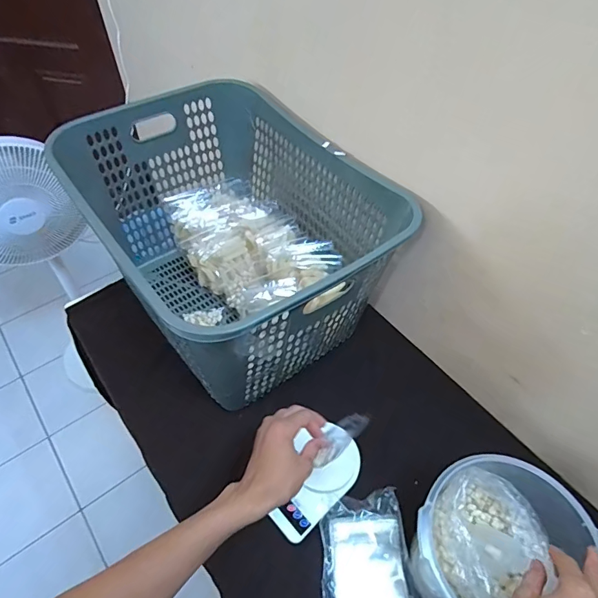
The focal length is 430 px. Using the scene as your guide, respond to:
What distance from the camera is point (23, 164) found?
102.4cm

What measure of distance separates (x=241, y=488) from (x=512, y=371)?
0.47 m

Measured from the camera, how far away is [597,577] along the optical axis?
1.430ft

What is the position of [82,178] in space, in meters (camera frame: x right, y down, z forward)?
(-0.420, -0.234, 0.838)

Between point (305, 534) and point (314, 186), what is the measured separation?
24.85 inches

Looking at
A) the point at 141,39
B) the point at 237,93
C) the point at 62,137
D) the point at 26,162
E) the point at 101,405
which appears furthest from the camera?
the point at 101,405

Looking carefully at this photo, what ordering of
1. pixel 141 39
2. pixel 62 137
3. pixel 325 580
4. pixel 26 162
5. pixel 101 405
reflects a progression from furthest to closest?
pixel 101 405, pixel 141 39, pixel 26 162, pixel 62 137, pixel 325 580

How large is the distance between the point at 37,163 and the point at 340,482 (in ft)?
3.30

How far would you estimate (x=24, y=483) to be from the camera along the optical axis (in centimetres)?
147.1

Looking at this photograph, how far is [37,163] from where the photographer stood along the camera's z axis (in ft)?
3.45

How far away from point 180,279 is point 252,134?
372mm

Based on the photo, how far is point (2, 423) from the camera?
1699 mm

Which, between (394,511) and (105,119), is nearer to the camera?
(394,511)

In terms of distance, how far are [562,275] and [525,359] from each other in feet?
0.53

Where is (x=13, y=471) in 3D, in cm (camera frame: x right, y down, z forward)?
(-98.4, 59.4, 148.9)

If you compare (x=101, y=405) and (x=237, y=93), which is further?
(x=101, y=405)

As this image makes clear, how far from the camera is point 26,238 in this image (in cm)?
110.5

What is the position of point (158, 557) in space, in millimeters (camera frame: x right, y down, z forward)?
(-142, 261, 435)

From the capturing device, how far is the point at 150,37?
4.568 feet

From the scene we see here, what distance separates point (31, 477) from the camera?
1480 mm

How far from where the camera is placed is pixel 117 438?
1.56m

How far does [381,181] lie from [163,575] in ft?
2.03

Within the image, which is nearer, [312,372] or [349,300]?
[349,300]
